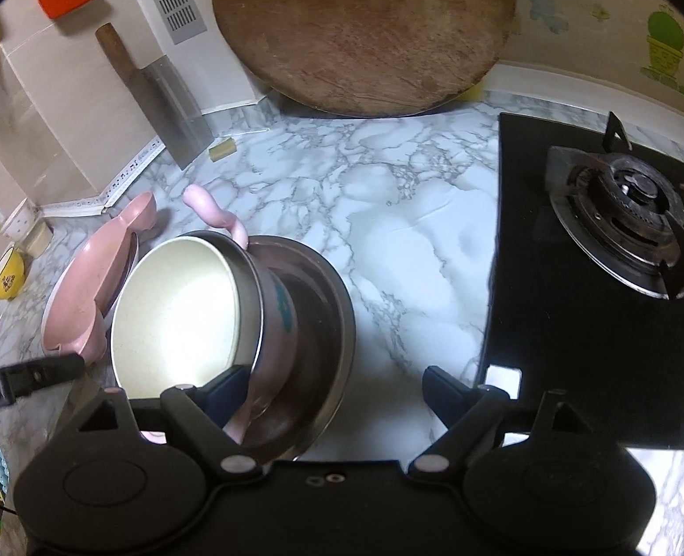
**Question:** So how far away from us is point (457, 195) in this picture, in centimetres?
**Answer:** 31.4

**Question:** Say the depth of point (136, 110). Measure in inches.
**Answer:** 15.9

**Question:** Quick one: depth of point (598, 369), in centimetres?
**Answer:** 17.5

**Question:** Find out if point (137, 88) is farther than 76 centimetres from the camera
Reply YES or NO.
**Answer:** NO.

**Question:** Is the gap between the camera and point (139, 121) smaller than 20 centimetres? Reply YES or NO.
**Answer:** NO.

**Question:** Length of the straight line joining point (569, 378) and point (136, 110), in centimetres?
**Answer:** 63.8

